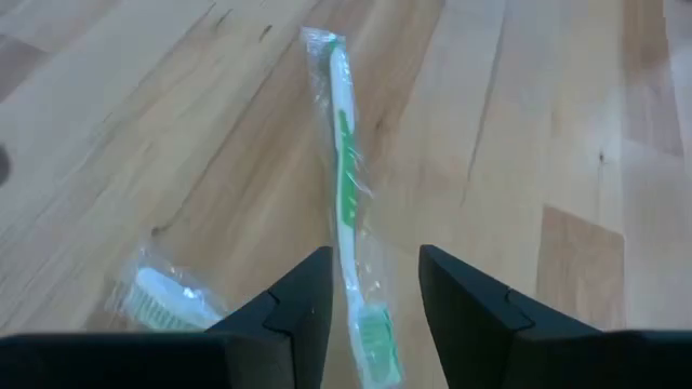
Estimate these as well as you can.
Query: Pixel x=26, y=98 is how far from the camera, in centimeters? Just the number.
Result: 16.2
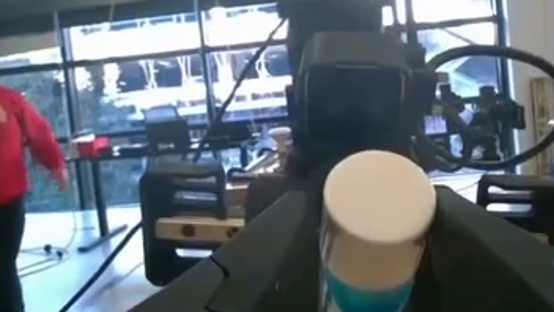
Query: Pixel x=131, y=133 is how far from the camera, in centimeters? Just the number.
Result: 431.3
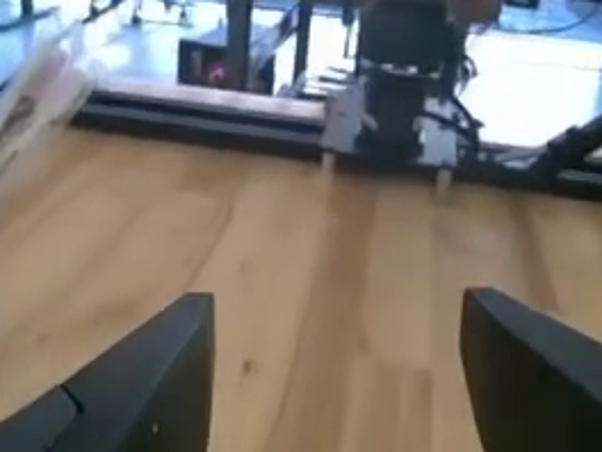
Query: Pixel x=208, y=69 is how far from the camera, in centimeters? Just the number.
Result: 245.5
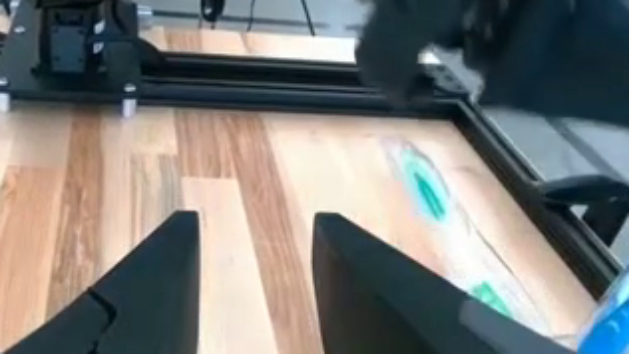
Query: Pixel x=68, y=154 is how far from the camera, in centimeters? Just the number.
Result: 47.8
